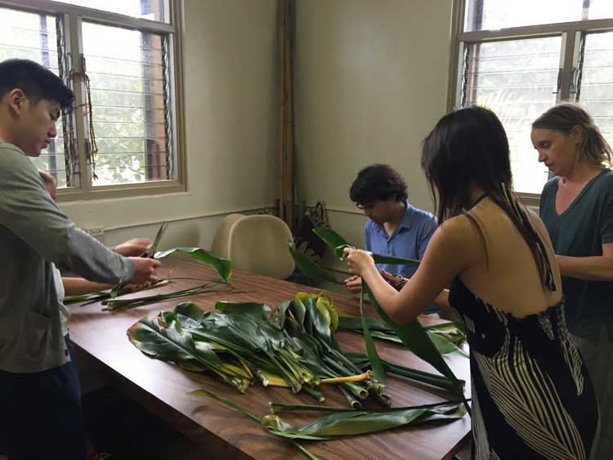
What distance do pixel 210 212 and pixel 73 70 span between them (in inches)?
49.5

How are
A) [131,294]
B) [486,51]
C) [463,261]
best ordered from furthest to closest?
1. [486,51]
2. [131,294]
3. [463,261]

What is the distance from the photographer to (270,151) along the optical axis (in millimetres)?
3863

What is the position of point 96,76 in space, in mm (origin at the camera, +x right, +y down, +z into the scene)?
(-1242, -910, 2785)

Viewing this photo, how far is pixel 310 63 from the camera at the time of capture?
379 centimetres

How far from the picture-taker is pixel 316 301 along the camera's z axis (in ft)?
5.50

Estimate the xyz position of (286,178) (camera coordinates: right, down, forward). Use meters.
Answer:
(-0.16, -0.42, 3.86)

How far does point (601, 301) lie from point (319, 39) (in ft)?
9.41

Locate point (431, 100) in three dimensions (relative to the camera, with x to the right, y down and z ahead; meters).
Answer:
(0.85, -0.87, 3.18)

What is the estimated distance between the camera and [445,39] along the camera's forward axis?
306cm

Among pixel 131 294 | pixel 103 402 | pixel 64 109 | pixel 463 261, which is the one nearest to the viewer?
pixel 463 261

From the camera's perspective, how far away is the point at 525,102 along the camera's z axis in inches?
115

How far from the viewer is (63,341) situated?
4.28ft

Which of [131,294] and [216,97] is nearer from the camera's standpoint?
[131,294]

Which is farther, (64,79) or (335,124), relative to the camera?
(335,124)

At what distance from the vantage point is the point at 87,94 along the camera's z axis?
8.95 feet

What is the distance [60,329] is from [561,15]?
3017 mm

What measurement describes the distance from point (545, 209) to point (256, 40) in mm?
2605

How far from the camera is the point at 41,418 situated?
1.25 m

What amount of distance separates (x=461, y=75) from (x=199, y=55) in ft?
5.83

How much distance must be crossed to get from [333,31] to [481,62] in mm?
1170

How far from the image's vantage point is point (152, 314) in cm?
180

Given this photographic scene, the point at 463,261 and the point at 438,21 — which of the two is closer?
the point at 463,261
